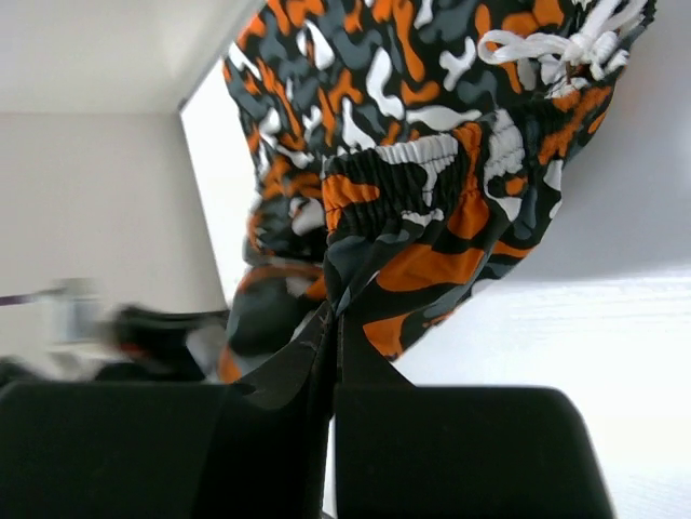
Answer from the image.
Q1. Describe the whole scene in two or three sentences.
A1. A black two-jaw gripper is pinching a camouflage-patterned garment in orange, black, grey and white, with a gathered elastic edge and a white drawstring. The garment hangs or lies over a plain white surface. The wall at the left is pale, and some blurry dark shapes sit in front of it.

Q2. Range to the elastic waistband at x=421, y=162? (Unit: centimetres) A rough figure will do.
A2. approx. 15cm

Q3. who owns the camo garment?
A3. Can't tell from the photo.

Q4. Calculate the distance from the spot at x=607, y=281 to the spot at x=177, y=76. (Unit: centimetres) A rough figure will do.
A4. approx. 68cm

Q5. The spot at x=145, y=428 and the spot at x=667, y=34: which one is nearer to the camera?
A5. the spot at x=145, y=428

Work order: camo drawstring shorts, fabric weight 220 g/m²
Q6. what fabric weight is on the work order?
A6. 220 g/m²

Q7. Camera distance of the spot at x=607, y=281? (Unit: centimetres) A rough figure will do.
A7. approx. 27cm

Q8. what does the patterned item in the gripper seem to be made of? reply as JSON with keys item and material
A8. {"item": "camouflage-patterned garment", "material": "woven fabric"}

